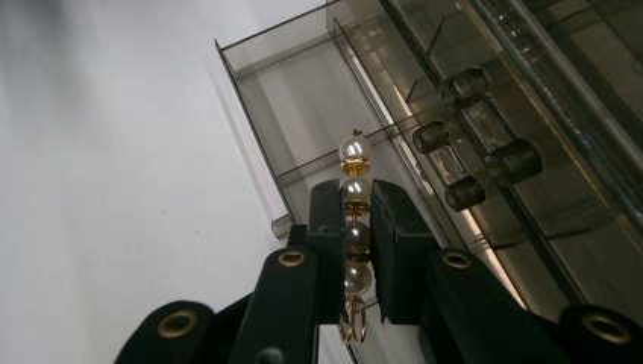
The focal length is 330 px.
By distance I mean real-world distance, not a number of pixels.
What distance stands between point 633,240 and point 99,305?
0.209m

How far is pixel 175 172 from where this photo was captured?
0.184 m

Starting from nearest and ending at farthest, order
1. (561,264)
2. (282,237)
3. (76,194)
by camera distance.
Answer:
(561,264)
(282,237)
(76,194)

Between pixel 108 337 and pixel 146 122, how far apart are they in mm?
116

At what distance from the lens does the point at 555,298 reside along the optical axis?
105 mm

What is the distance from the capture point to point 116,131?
0.631ft

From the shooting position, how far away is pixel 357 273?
0.088 metres

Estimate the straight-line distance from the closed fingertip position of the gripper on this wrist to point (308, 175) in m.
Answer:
0.070

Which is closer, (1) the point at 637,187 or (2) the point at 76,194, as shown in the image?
(1) the point at 637,187

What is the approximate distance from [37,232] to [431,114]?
8.25 inches

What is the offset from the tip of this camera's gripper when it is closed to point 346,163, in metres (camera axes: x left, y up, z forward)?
(0.002, 0.012, -0.019)

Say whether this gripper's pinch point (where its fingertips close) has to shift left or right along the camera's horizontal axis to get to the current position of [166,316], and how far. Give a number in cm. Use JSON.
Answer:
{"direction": "left", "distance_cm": 3.6}

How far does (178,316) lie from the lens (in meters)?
0.059

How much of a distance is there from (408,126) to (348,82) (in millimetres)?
45

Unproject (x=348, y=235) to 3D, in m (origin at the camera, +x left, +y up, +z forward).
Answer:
(-0.007, -0.015, 0.090)

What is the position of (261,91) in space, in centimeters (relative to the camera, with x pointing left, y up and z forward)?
(3.5, 5.4, 19.6)

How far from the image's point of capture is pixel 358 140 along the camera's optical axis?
94 mm

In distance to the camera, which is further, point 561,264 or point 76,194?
point 76,194

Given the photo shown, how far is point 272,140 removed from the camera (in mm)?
187

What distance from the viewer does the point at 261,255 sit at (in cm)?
16.9

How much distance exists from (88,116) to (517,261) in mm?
233

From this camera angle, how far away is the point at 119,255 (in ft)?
0.562

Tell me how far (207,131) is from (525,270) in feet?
0.552

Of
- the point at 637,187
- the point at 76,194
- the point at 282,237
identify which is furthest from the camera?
the point at 76,194

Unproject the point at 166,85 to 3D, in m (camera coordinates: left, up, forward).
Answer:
(0.094, 0.059, 0.200)

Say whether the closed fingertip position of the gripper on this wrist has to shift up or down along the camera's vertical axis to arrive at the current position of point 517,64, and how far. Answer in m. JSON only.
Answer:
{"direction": "up", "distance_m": 0.037}

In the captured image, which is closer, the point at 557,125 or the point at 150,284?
the point at 557,125
